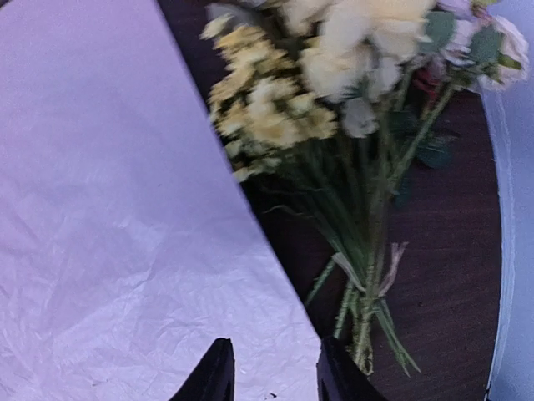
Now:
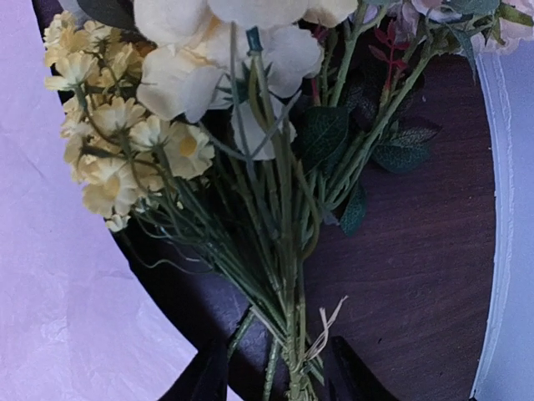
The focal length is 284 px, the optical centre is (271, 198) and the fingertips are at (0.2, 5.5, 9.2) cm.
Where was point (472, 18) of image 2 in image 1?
[481, 64]
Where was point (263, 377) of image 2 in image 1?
[332, 324]
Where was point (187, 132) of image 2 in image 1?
[318, 111]
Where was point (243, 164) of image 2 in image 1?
[347, 139]
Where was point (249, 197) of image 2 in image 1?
[348, 162]
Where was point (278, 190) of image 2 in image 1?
[373, 157]
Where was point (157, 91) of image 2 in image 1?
[315, 79]
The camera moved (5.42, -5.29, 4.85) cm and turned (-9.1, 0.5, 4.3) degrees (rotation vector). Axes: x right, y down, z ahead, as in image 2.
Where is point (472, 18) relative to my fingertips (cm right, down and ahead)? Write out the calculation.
Match in image 1: (481, 64)
Lens distortion: too large to triangulate
Depth by eye ~ 10.3 cm
Right of the camera ~ 10.8 cm
Down from the camera ~ -9.6 cm
Offset = (right, down, depth) - fingertips = (10.8, -9.6, 10.3) - (0.2, 5.5, 9.2) = (10.6, -15.1, 1.1) cm
Is that point where the fingertips would close? no
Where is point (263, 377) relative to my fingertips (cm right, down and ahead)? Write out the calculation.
Match in image 1: (332, 324)
Lens distortion: too large to triangulate
Depth by eye ~ 16.4 cm
Right of the camera ~ -0.5 cm
Down from the camera ~ 11.9 cm
Offset = (right, down, depth) - fingertips = (-0.5, 11.9, 16.4) - (0.2, 5.5, 9.2) = (-0.7, 6.4, 7.2) cm
Is that point where the fingertips would close? no
